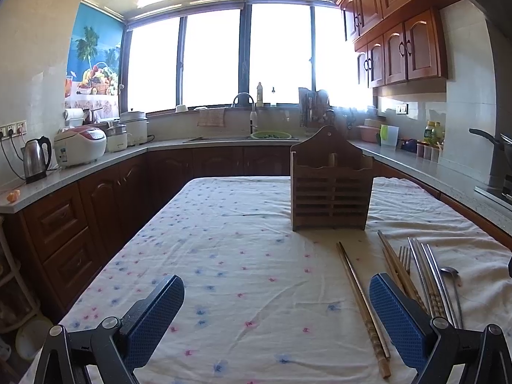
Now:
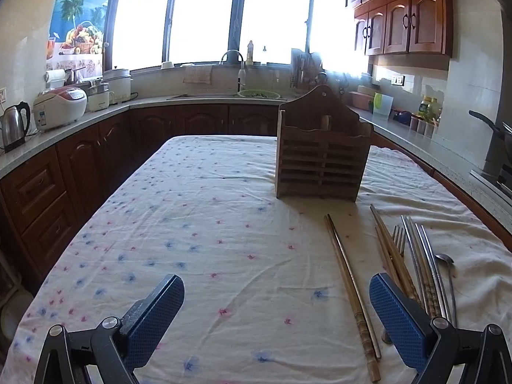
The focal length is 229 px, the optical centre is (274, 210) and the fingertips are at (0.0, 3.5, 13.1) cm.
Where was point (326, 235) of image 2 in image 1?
[338, 259]
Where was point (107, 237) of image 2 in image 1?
[140, 265]
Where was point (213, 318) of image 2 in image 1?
[240, 329]
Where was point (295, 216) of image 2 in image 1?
[310, 245]
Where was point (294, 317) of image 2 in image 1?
[311, 326]
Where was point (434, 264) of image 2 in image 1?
[439, 276]
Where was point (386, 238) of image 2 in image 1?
[392, 258]
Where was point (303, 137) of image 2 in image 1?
[313, 174]
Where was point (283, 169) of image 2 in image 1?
[297, 205]
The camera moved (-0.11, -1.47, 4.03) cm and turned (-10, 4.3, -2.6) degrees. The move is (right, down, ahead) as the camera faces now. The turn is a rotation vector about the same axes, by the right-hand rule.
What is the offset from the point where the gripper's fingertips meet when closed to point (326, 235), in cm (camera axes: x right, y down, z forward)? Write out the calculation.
Same point in image 1: (338, 259)
Lens distortion: too large to triangulate
Depth ≈ 29.6 cm
Right of the camera ≈ 6.9 cm
Down from the camera ≈ 3.4 cm
Offset = (right, down, depth) - fingertips = (6.9, 3.4, 29.6) - (0.0, 3.5, 13.1) = (6.9, -0.1, 16.5) cm
Is that point where the fingertips would close? no
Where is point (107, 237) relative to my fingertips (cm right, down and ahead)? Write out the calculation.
Same point in image 1: (140, 265)
Lens distortion: too large to triangulate
Depth ≈ 24.2 cm
Right of the camera ≈ -22.1 cm
Down from the camera ≈ 3.7 cm
Offset = (right, down, depth) - fingertips = (-22.1, 3.7, 24.2) - (0.0, 3.5, 13.1) = (-22.1, 0.2, 11.1) cm
Is that point where the fingertips would close? no
